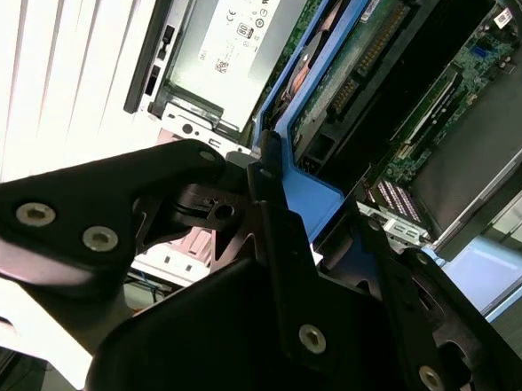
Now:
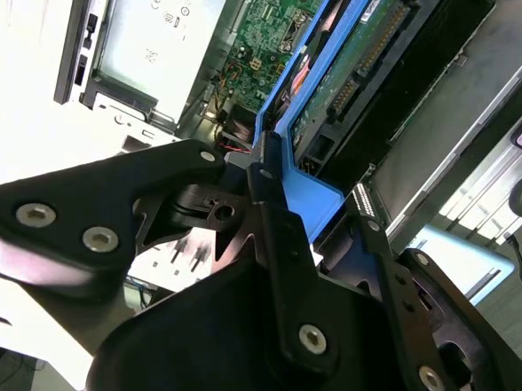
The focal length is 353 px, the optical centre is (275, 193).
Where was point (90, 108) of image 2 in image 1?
[159, 118]
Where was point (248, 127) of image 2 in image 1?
hidden
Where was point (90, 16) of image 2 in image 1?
[167, 28]
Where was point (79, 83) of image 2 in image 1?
[149, 93]
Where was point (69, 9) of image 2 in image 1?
[148, 20]
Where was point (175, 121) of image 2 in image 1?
[239, 130]
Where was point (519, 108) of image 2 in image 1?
out of view
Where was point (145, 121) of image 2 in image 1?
[212, 130]
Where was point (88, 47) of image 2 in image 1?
[162, 58]
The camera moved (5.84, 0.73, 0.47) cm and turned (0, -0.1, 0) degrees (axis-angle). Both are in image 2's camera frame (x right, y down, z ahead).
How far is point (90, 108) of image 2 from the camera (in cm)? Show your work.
Match in image 1: (159, 118)
Lens distortion: small
Corrected for the turn = (159, 118) rotated by (0, 0.1, 0) degrees = (160, 118)
Shift in x = 160 - 90 = 70 px
Pixels from centre = 160 - 275 = -115 px
Depth = (focal length · move right - pixels from centre · move ahead) / shift = (353 · 5.84 - (-115) · 0.47) / 70 = (2061.52 - (-54.05)) / 70 = 2115.57 / 70 = 30.2 cm
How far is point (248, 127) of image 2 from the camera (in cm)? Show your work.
Match in image 1: hidden, so can't triangulate
Estimated depth ≈ 37.2 cm
